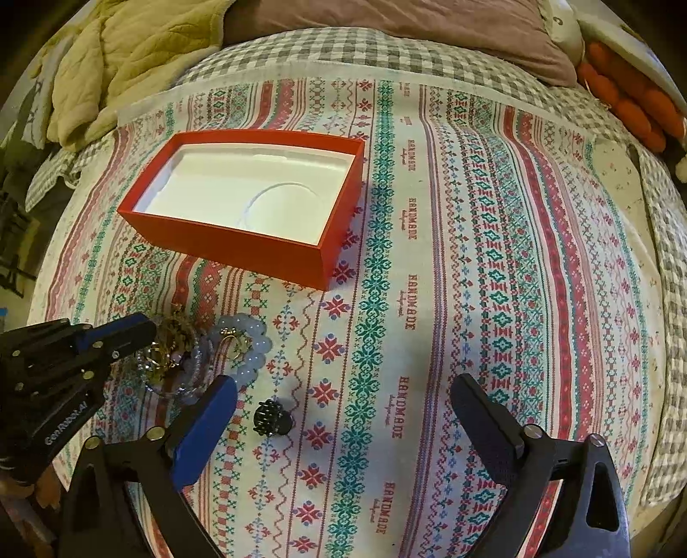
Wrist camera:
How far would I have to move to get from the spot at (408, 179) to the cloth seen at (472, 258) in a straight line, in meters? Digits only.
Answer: 0.087
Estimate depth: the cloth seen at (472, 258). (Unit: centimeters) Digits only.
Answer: 17.7
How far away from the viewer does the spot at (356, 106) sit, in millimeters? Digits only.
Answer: 249
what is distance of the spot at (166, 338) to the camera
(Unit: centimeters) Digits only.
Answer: 16.2
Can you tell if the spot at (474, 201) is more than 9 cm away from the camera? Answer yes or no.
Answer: Yes.
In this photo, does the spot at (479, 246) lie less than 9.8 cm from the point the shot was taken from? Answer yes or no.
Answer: No.
